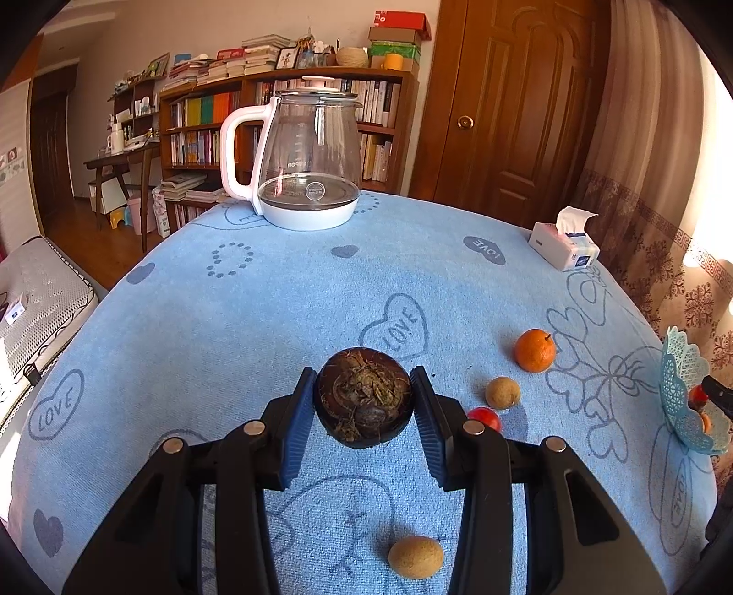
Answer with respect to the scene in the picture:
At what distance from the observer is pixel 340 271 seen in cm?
29.1

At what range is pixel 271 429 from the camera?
2.94 inches

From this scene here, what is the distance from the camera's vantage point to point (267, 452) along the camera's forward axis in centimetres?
6.7

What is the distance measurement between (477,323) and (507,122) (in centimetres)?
125.2

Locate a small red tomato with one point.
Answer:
(484,418)

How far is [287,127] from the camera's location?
11.56 inches

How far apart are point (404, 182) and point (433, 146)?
0.243 m

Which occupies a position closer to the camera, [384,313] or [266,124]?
[384,313]

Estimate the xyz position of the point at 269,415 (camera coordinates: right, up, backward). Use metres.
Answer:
(-0.030, -0.036, -0.081)

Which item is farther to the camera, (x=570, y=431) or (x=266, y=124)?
(x=266, y=124)

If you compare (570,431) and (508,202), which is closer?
(570,431)

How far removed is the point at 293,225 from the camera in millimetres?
352

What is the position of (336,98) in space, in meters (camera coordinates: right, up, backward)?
(-0.034, 0.247, -0.276)

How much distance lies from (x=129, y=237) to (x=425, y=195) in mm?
2304

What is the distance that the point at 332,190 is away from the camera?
1.121ft

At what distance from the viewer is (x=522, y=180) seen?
1113 millimetres

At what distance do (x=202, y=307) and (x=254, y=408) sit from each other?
11.0 cm

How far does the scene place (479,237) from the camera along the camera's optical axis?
1.387 feet
